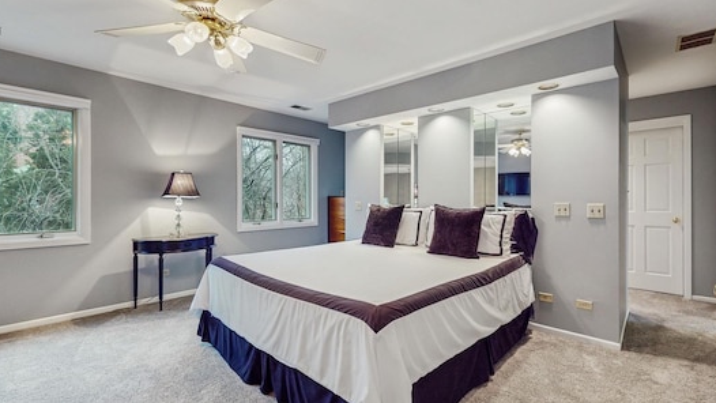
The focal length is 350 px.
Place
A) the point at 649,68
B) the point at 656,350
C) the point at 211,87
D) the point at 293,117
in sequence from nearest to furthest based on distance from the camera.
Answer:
the point at 656,350
the point at 649,68
the point at 211,87
the point at 293,117

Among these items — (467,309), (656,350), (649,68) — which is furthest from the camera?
(649,68)

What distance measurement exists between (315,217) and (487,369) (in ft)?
13.4

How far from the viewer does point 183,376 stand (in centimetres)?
249

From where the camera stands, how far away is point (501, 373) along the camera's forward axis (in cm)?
233

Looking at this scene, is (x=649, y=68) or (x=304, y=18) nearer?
(x=304, y=18)

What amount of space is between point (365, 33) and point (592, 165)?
219 centimetres

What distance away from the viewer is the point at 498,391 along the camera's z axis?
6.95 ft

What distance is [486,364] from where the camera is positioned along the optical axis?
2286 mm

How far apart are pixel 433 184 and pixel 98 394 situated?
3.27 metres

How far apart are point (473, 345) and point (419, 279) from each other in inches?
21.0

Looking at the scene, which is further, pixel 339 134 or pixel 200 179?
pixel 339 134

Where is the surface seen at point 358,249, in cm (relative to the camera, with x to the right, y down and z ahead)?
(3, 47, 342)

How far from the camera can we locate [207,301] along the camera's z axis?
295 centimetres

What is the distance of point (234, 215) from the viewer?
16.4 ft

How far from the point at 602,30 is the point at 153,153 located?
4.65 meters

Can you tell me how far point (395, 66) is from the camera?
3.49 m

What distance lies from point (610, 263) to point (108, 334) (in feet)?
14.4

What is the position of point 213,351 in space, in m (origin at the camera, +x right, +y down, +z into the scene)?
(-1.13, 1.19, 2.87)

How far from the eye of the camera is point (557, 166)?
2.95 m

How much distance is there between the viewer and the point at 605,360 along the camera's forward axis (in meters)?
2.46

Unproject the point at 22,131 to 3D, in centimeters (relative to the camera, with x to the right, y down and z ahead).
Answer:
(-318, -68, 360)

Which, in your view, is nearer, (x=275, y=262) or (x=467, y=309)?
(x=467, y=309)
